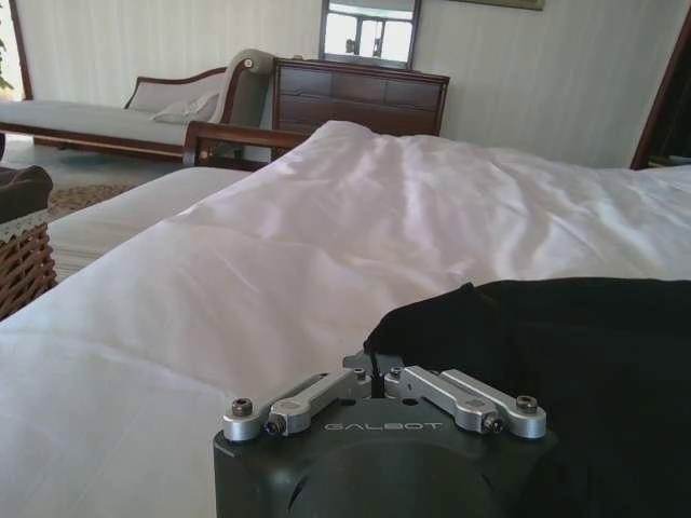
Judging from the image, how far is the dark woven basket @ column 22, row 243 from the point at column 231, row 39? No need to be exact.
About 3203 millimeters
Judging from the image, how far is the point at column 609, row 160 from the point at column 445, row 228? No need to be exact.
About 3329 millimeters
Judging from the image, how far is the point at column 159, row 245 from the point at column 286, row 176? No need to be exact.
About 329 millimeters
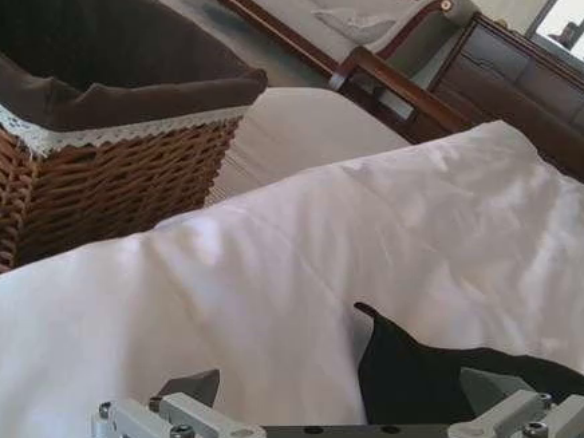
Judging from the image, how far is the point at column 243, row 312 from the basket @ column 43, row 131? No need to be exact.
About 173 millimeters
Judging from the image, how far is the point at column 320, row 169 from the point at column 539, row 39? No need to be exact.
About 3074 millimeters
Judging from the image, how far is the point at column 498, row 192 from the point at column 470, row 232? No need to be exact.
About 275 millimeters
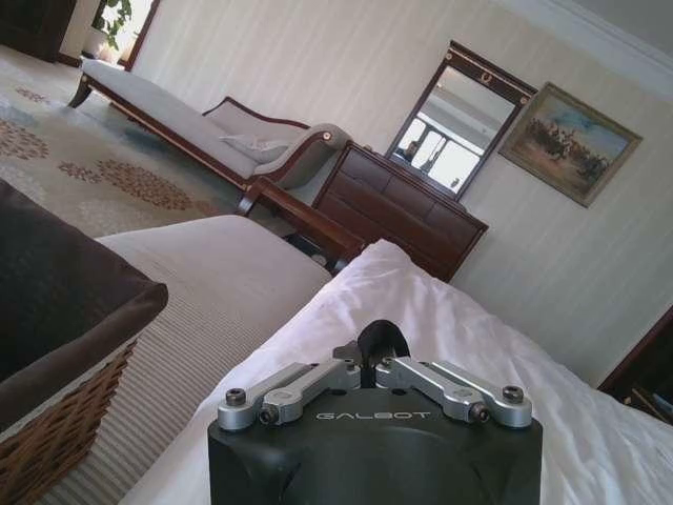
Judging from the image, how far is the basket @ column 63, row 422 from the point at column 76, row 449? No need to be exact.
About 97 millimeters
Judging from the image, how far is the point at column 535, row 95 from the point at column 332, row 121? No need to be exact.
About 1515 millimeters
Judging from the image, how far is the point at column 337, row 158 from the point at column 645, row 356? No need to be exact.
About 2706 millimeters
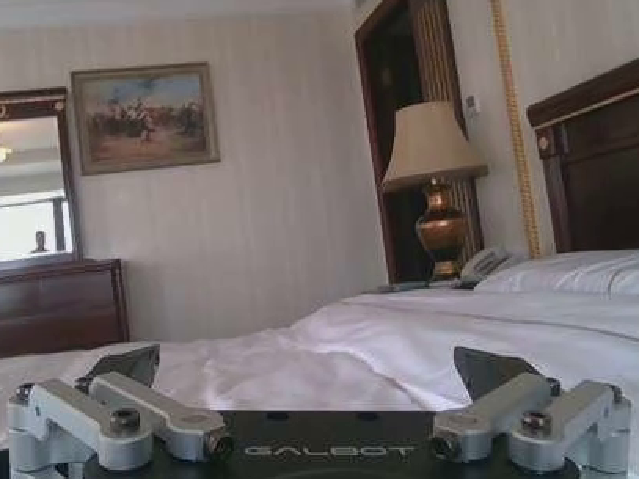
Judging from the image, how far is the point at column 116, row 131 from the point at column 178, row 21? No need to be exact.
About 751 millimeters
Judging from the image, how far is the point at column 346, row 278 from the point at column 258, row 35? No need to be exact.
About 1549 millimeters
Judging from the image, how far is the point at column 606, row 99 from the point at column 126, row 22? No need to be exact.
About 2677 millimeters
